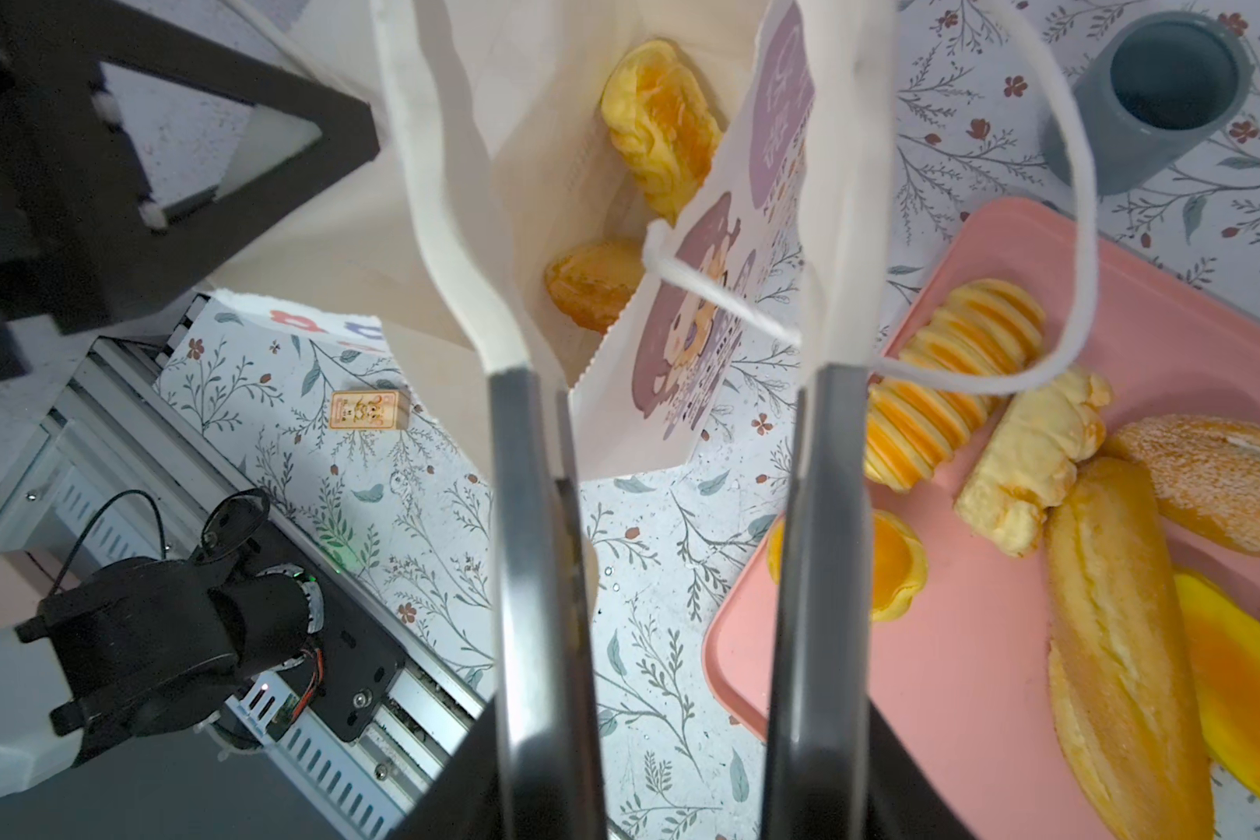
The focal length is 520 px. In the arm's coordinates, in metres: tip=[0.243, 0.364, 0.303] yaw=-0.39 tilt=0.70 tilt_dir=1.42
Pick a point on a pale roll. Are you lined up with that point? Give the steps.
Pale roll: at (1023, 462)
Going straight down, the gripper lands at: (755, 530)
Offset right in the image ≈ 0.154 m
Offset up in the image ≈ 0.039 m
Image right, in the arm's axes = (cos(yaw), sin(yaw)) = (cos(-0.39), sin(-0.39)) = (0.925, -0.380)
Image up, in the arm's axes = (-sin(yaw), cos(yaw)) = (0.380, 0.925)
Move = offset right × image right + offset up × image up = 0.154 × (0.925, -0.380) + 0.039 × (0.380, 0.925) = (0.157, -0.022) m
Goal = tip + move = (0.243, 0.364) + (0.157, -0.022) = (0.400, 0.342) m
Length of the move = √(0.157² + (-0.022)²) = 0.159 m
Lined up (within 0.02 m)? 0.159 ≥ 0.02, so no
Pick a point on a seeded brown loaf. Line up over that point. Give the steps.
Seeded brown loaf: at (1233, 494)
Going straight down, the gripper lands at: (755, 530)
Offset right in the image ≈ 0.258 m
Offset up in the image ≈ 0.022 m
Image right, in the arm's axes = (cos(yaw), sin(yaw)) = (cos(-0.39), sin(-0.39)) = (0.925, -0.380)
Image up, in the arm's axes = (-sin(yaw), cos(yaw)) = (0.380, 0.925)
Move = offset right × image right + offset up × image up = 0.258 × (0.925, -0.380) + 0.022 × (0.380, 0.925) = (0.247, -0.078) m
Goal = tip + move = (0.243, 0.364) + (0.247, -0.078) = (0.490, 0.286) m
Length of the move = √(0.247² + (-0.078)²) = 0.259 m
Lined up already (within 0.02 m)? 0.259 ≥ 0.02, so no
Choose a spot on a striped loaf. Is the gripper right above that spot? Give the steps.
Striped loaf: at (951, 366)
Going straight down, the gripper lands at: (755, 530)
Offset right in the image ≈ 0.126 m
Offset up in the image ≈ 0.095 m
Image right, in the arm's axes = (cos(yaw), sin(yaw)) = (cos(-0.39), sin(-0.39)) = (0.925, -0.380)
Image up, in the arm's axes = (-sin(yaw), cos(yaw)) = (0.380, 0.925)
Move = offset right × image right + offset up × image up = 0.126 × (0.925, -0.380) + 0.095 × (0.380, 0.925) = (0.153, 0.040) m
Goal = tip + move = (0.243, 0.364) + (0.153, 0.040) = (0.396, 0.404) m
Length of the move = √(0.153² + 0.040²) = 0.158 m
Lined up (within 0.02 m)? 0.158 ≥ 0.02, so no
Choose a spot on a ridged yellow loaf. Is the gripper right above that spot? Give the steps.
Ridged yellow loaf: at (659, 122)
Going straight down, the gripper lands at: (755, 530)
Offset right in the image ≈ -0.032 m
Offset up in the image ≈ 0.197 m
Image right, in the arm's axes = (cos(yaw), sin(yaw)) = (cos(-0.39), sin(-0.39)) = (0.925, -0.380)
Image up, in the arm's axes = (-sin(yaw), cos(yaw)) = (0.380, 0.925)
Move = offset right × image right + offset up × image up = -0.032 × (0.925, -0.380) + 0.197 × (0.380, 0.925) = (0.045, 0.194) m
Goal = tip + move = (0.243, 0.364) + (0.045, 0.194) = (0.288, 0.558) m
Length of the move = √(0.045² + 0.194²) = 0.199 m
Lined up (within 0.02 m)? 0.199 ≥ 0.02, so no
